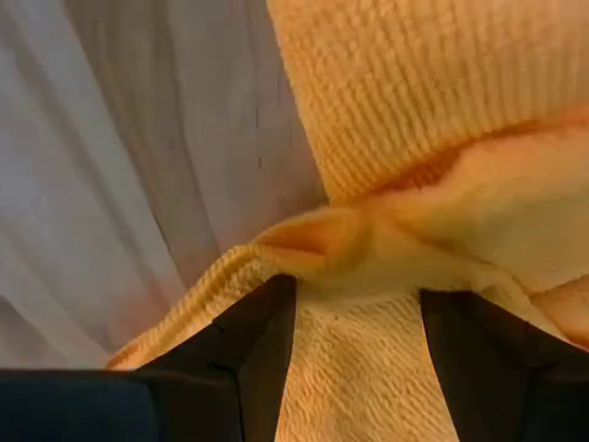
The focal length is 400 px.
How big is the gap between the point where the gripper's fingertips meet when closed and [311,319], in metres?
0.018

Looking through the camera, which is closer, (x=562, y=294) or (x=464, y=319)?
(x=464, y=319)

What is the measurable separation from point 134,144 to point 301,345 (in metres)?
0.072

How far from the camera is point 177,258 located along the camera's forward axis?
0.122m

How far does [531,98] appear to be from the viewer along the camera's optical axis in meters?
0.079

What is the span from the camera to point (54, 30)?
76mm

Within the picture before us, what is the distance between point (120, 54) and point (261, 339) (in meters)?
0.061

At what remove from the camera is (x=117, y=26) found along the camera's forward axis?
0.251ft

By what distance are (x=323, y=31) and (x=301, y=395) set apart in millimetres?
107

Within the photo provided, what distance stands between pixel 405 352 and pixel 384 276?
34 mm

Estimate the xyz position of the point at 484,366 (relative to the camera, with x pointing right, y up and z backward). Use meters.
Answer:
(0.035, -0.027, -0.069)

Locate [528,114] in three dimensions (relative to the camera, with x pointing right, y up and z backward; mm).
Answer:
(50, 23, -81)

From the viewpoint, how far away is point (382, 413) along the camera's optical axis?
129 mm

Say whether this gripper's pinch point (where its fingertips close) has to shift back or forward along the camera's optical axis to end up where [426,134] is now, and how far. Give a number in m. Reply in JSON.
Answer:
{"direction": "back", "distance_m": 0.024}

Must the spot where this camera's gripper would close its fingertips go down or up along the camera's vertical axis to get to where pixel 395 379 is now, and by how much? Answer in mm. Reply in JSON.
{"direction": "down", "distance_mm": 31}

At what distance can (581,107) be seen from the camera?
0.080 m

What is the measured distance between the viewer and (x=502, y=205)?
0.276ft

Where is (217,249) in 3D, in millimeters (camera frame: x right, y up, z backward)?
(-23, -9, -122)

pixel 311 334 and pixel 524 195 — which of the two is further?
pixel 311 334

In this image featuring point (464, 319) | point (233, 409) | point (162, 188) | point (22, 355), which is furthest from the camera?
point (22, 355)

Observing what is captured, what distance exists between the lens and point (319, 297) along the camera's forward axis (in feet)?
0.354

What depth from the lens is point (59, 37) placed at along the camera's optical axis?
0.077 metres

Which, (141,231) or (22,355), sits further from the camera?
(22,355)

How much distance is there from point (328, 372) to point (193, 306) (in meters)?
0.047

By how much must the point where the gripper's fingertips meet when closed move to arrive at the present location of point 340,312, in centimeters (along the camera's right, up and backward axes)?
(-0.6, -0.6, -0.4)

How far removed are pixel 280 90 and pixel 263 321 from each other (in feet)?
0.163

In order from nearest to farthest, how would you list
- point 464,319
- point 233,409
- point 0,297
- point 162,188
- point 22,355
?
point 233,409, point 464,319, point 162,188, point 0,297, point 22,355
